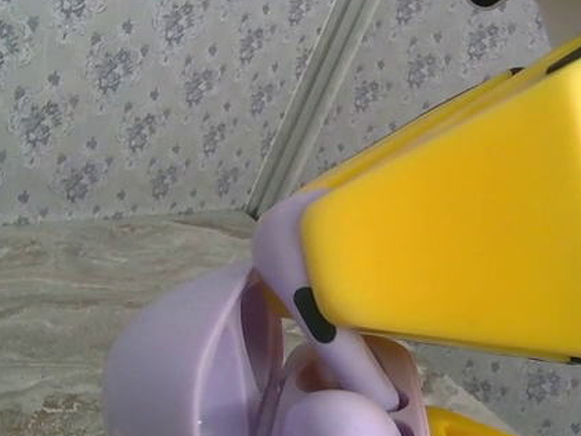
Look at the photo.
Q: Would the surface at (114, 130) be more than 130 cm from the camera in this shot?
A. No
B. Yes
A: A
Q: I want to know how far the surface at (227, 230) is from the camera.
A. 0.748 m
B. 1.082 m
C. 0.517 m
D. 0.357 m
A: A
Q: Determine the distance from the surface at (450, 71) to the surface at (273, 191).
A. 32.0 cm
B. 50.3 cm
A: A
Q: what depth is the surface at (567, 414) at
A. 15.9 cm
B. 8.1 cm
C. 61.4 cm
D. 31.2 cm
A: C
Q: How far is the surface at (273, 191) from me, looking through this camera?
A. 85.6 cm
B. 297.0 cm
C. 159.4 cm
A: A
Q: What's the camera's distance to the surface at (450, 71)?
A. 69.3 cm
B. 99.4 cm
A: A
